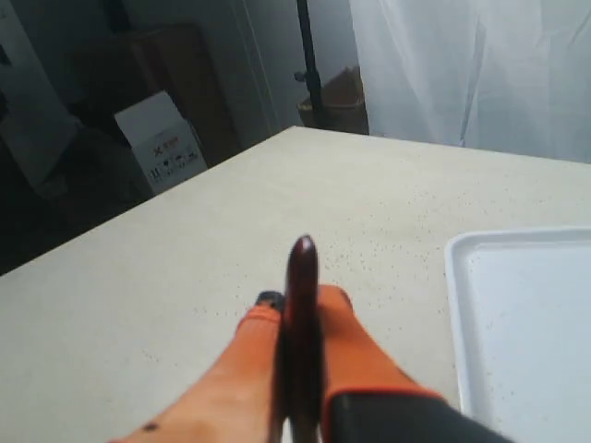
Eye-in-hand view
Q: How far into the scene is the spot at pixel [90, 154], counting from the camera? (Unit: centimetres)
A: 159.6 centimetres.
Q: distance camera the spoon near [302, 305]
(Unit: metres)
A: 0.092 metres.
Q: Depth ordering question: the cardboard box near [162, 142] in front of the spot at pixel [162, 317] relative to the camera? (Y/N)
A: N.
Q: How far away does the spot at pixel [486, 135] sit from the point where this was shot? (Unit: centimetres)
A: 72.3 centimetres.
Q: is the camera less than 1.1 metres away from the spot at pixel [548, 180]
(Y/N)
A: Y.
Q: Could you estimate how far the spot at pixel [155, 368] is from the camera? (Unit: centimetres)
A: 37.4 centimetres.
